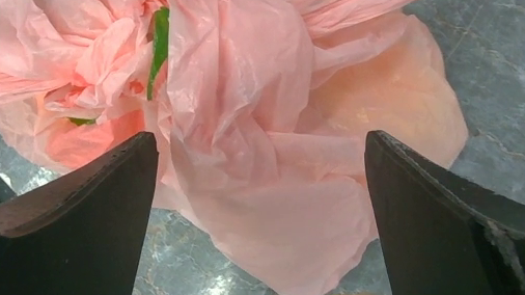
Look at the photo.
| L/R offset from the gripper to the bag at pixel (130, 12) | Left by 4.4 centimetres |
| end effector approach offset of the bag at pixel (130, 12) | 3.3 centimetres |
